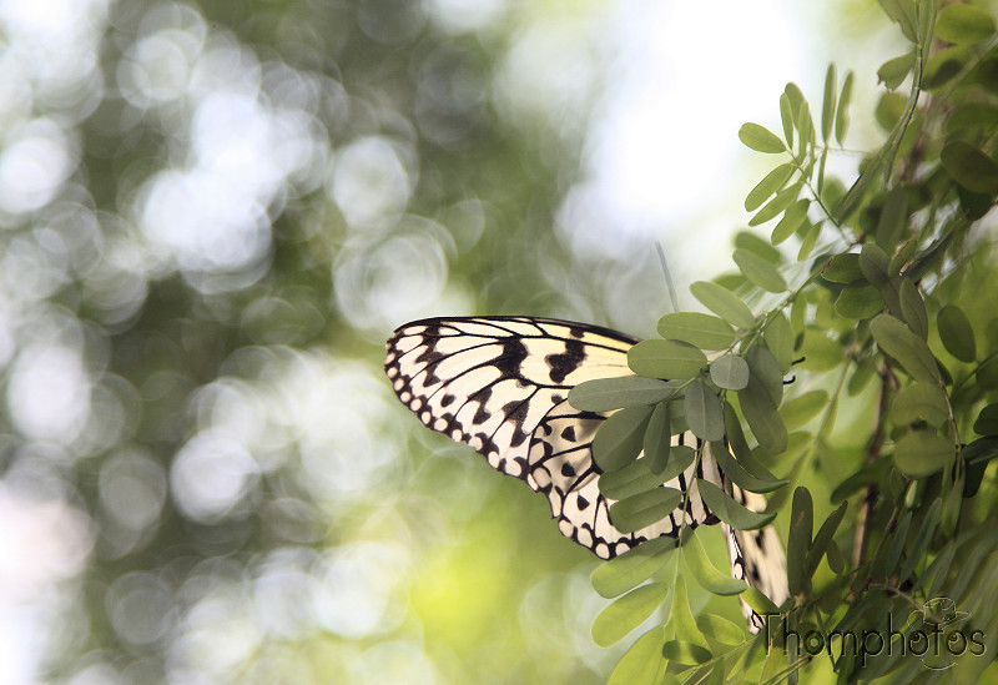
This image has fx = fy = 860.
1. Could you tell me how far apart the butterfly @ (549, 432) and the point at (443, 362) really are?
3.2 cm or so.
2. Please identify which of the butterfly @ (549, 432) and the small oval leaflet @ (619, 393) is nearest the camera.
The small oval leaflet sits closer.
3. How much is the distance from the point at (514, 408) to the small oval leaflet @ (619, 393)?
About 4.7 cm apart.
4. what is distance of the point at (416, 369) to the camera
Around 20.4 cm.
5. Less than 20 cm between the lens and the point at (794, 124)? Write 1 for yes and 0 for no.
1
6. Give me the range from the camera to the point at (514, 408).
Close to 18.3 cm.
7. So how far is the point at (794, 124) from the point at (416, 369)?
Close to 9.8 cm.
8. Let me know the depth of the point at (443, 362).
That's 19.4 cm.
